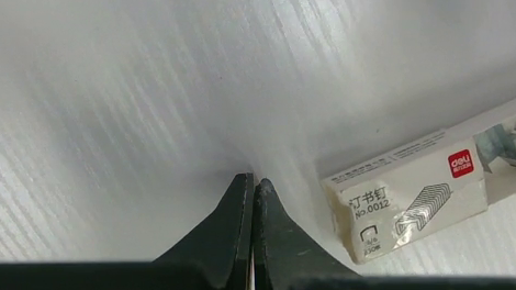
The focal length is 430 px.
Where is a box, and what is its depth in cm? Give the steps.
Location: (442, 178)
Opposite edges: (443, 129), (478, 212)
Apparent size = sqrt((478 - 443)^2 + (212 - 129)^2) = 90 px
Physical size ≈ 3.2 cm
Distance from the camera = focal length * physical size / apparent size = 430 * 3.2 / 90 = 15.3 cm
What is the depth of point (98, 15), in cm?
12.9
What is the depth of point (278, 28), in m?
0.140
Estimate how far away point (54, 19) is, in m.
0.127
